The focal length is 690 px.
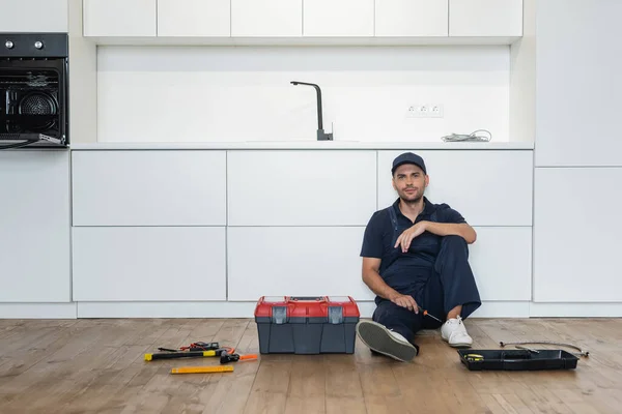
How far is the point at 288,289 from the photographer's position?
12.2 ft

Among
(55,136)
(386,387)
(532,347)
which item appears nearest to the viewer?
(386,387)

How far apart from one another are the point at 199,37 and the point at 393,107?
1.26 m

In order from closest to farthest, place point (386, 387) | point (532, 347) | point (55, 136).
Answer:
1. point (386, 387)
2. point (532, 347)
3. point (55, 136)

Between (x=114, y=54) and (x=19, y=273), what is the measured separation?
59.1 inches

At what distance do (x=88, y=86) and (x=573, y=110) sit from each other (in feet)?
9.19

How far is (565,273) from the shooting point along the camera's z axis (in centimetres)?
372

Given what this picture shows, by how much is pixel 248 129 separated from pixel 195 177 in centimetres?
75

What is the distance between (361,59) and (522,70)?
0.98 meters

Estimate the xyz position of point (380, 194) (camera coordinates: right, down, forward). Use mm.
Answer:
(377, -70, 3715)

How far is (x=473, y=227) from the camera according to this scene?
3.72m

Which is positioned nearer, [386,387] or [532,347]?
[386,387]

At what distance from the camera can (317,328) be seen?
2852mm

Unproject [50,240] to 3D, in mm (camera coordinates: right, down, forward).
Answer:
(-1403, 181, 3711)

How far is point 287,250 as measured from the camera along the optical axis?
12.2 feet

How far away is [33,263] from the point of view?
371 centimetres

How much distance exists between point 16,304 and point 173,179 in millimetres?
1095

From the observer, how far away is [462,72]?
4.34 meters

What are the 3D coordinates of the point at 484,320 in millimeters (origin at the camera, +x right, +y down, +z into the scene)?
(929, 608, 3691)

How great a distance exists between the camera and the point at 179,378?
8.07 feet

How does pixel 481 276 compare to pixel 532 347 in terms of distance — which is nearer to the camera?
pixel 532 347

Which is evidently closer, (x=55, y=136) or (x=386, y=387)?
(x=386, y=387)

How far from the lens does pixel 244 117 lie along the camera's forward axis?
14.3 ft
